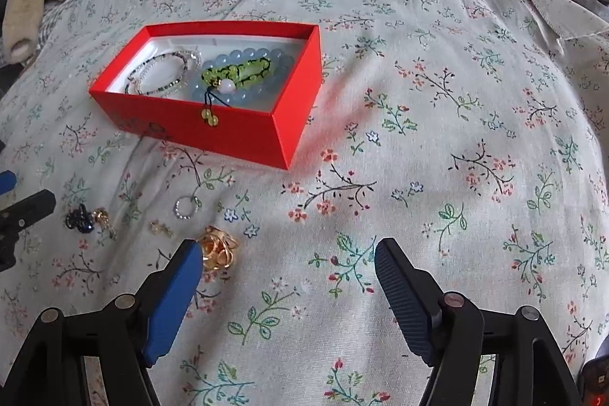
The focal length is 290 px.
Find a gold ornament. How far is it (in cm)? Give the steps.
Position in the image: (218, 247)
Endpoints: (217, 228), (222, 270)
Size in the image = sqrt((222 - 217)^2 + (270 - 228)^2) = 42 px
Physical size: about 2.6 cm
Distance from the camera = focal length * physical size / size in the image = 290 * 2.6 / 42 = 18.0 cm
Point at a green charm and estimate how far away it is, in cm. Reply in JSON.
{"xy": [237, 73], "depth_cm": 18.8}
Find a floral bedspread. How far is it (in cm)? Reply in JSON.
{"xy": [451, 129], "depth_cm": 19.5}
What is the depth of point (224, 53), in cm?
21.2
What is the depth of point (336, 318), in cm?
14.2
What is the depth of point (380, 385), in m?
0.117
